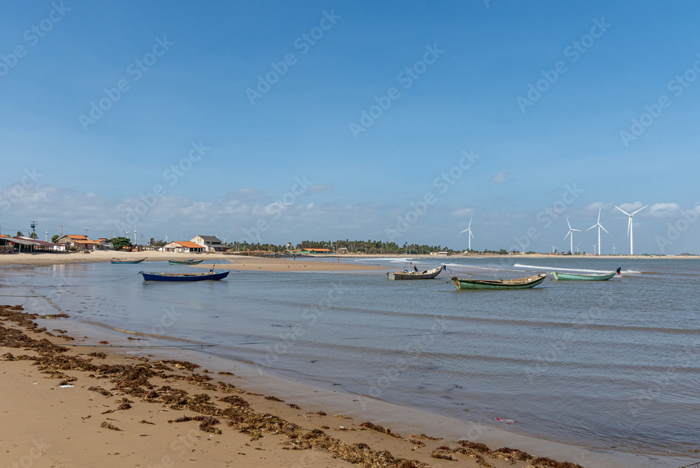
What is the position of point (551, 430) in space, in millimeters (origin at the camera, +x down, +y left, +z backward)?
(3409, -3487, -8285)

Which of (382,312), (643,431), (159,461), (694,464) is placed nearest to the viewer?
(159,461)

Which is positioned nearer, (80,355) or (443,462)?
(443,462)

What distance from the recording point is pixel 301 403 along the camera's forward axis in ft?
29.7

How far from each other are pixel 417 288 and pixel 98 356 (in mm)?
34218

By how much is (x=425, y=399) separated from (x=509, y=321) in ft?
45.0

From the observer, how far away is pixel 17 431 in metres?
6.21

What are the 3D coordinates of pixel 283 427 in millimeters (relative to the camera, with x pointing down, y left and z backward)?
(2918, 1004, -7120)

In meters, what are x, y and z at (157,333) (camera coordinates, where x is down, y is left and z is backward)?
(3.60, 6.99, -16.93)

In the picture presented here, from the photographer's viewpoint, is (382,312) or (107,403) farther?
(382,312)

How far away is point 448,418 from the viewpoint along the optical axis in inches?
341

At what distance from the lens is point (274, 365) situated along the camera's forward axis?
12.5 meters

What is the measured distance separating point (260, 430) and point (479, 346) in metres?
10.6

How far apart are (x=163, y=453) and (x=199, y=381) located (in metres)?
4.05

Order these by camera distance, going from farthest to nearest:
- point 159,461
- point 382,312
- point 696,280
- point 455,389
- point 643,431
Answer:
point 696,280 → point 382,312 → point 455,389 → point 643,431 → point 159,461

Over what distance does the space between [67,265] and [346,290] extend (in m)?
55.1

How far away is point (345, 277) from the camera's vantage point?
59588 millimetres

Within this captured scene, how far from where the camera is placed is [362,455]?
20.6 ft

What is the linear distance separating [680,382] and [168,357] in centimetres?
1306

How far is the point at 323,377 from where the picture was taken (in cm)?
1142

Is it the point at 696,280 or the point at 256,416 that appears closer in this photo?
the point at 256,416

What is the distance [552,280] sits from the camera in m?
56.7

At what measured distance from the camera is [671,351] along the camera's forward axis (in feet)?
52.1
